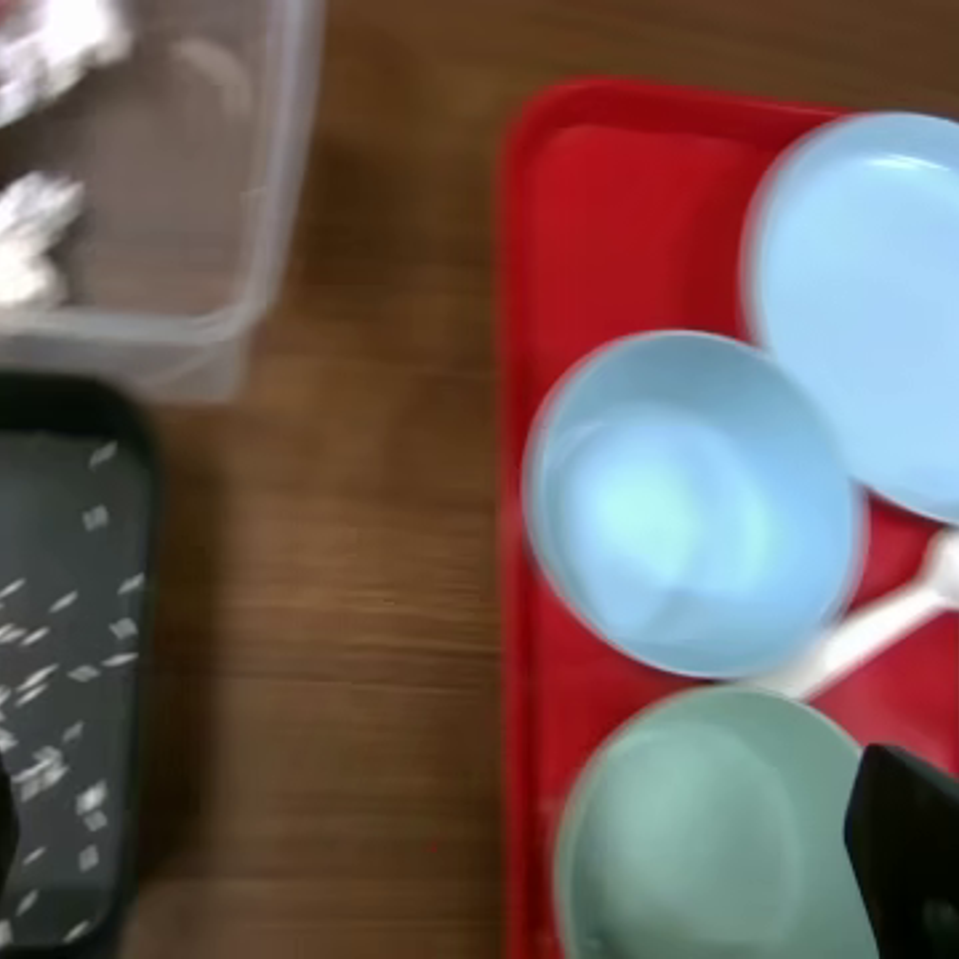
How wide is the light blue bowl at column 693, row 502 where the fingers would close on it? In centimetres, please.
12.0 centimetres.
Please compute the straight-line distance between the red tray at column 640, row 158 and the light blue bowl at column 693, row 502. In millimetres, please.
150 millimetres.
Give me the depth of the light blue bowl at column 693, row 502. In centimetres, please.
33.4 centimetres.
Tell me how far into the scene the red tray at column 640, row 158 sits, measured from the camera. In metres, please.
0.369 metres.
